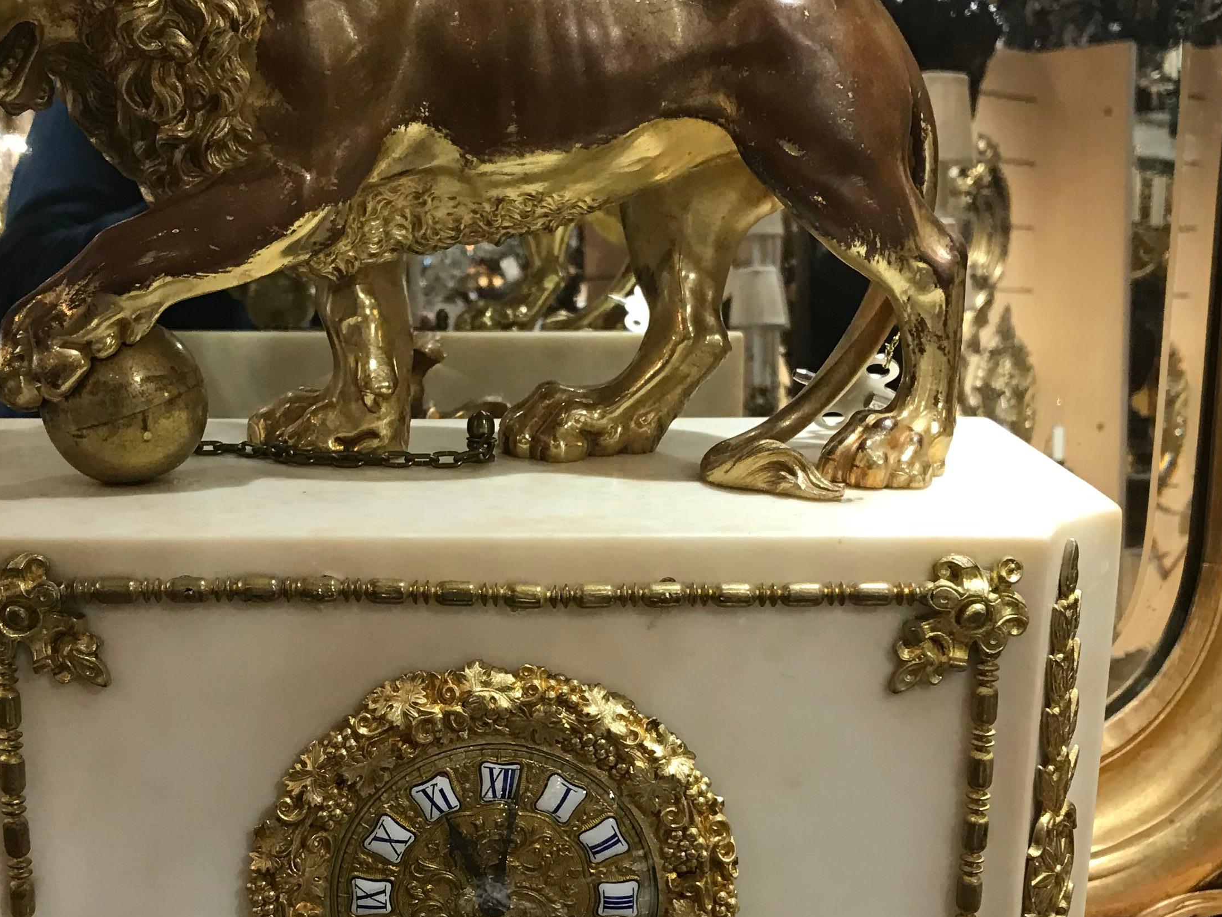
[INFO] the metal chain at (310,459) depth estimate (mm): 932
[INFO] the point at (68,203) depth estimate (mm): 1191
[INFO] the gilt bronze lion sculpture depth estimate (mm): 860
